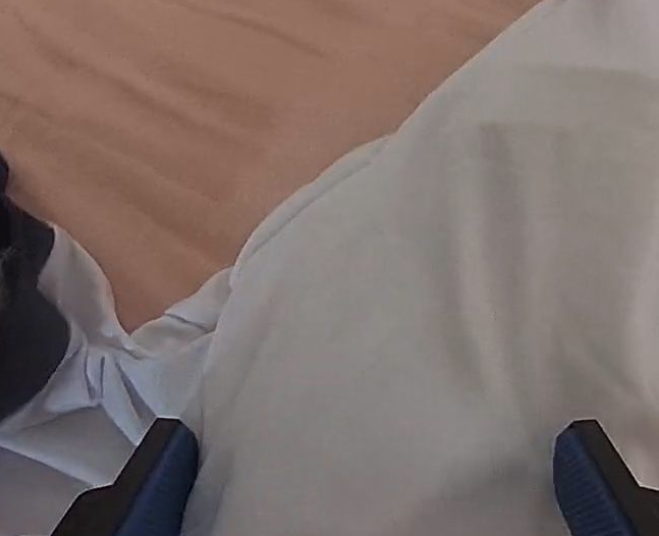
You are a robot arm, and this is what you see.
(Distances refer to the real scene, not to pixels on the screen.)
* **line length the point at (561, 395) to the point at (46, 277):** 10.9 centimeters
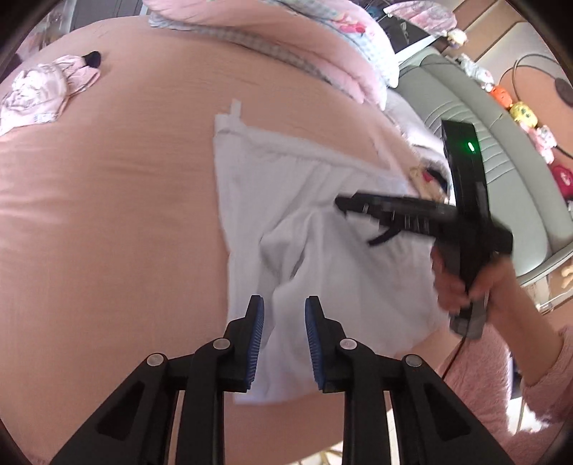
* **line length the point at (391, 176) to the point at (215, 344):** 42.9 centimeters
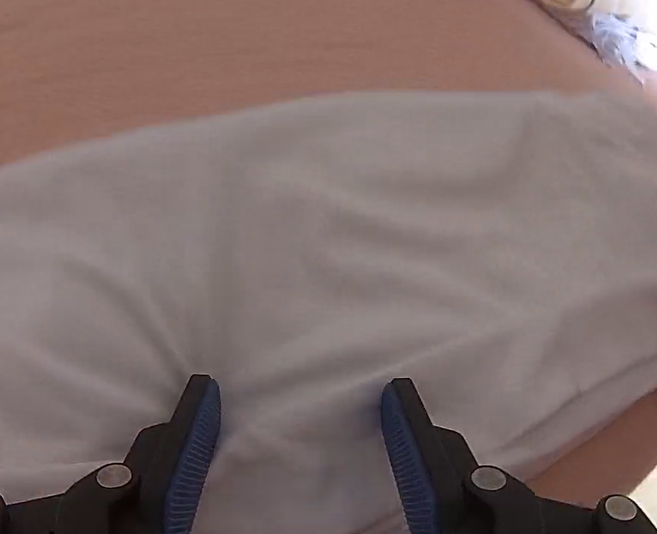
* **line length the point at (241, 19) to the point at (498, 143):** 15.9 centimeters
